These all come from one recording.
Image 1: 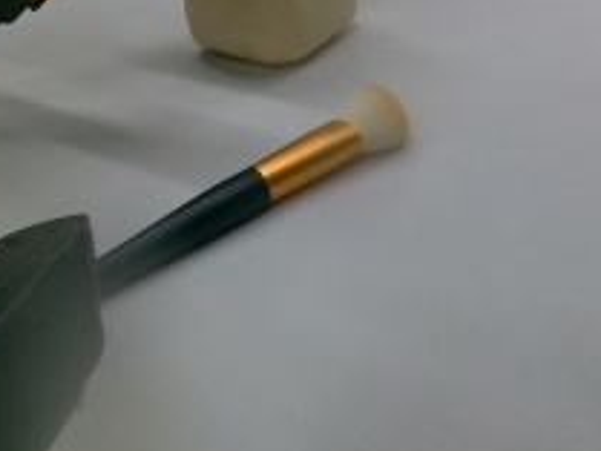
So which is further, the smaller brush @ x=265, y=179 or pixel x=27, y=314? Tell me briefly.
The smaller brush @ x=265, y=179 is further.

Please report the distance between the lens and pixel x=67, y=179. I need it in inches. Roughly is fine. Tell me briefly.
Around 11 inches.

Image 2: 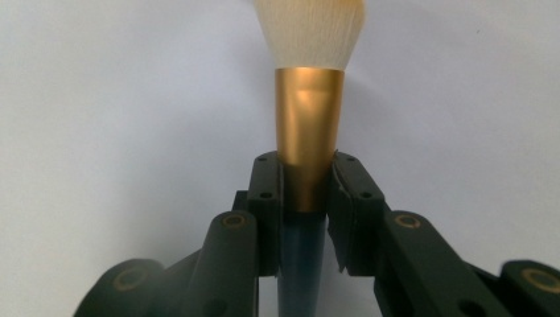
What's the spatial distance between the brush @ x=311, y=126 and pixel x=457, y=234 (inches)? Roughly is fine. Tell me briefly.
It's about 4 inches.

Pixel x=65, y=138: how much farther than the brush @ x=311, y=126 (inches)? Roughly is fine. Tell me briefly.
About 3 inches further away.

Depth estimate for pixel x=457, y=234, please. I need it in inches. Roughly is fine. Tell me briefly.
5 inches, roughly.

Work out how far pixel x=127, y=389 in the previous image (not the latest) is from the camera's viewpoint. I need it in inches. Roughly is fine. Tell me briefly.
8 inches.

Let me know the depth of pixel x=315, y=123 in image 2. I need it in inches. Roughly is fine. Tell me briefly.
Maybe 3 inches.

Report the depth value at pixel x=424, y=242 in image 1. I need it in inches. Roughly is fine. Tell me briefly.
9 inches.

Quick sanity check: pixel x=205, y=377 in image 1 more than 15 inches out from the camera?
No.

